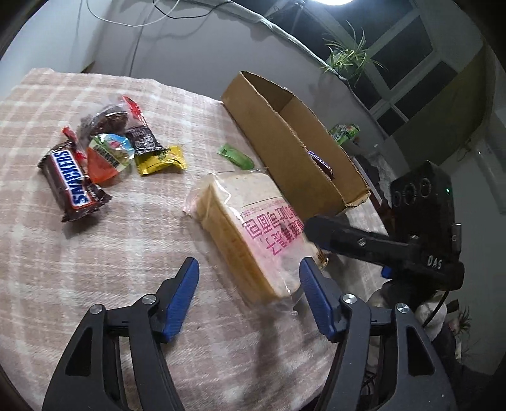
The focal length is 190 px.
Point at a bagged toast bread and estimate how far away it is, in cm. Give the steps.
Location: (255, 229)
Edges: (214, 173), (294, 293)
Apparent span = √((294 - 214)² + (293 - 173)²) = 144 px
Actual span ≈ 10.1 cm
Distance = focal length × actual span / apparent span = 190 × 10.1 / 144 = 13.3 cm
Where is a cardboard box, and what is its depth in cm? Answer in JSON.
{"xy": [278, 124], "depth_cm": 20.5}
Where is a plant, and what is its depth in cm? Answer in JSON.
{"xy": [348, 62], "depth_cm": 49.4}
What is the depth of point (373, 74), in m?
1.218
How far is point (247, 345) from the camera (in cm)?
11.5
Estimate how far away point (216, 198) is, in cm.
12.9
